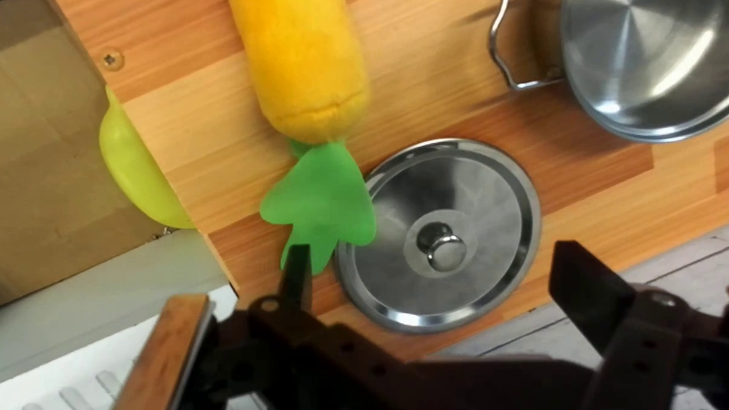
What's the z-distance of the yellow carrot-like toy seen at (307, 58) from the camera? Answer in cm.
13.7 cm

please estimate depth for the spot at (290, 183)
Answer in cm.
17.1 cm

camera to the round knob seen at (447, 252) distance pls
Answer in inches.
7.9 in

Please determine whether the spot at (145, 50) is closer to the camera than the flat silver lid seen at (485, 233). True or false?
true

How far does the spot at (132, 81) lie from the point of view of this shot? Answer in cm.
16.5 cm

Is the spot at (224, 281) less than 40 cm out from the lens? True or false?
true

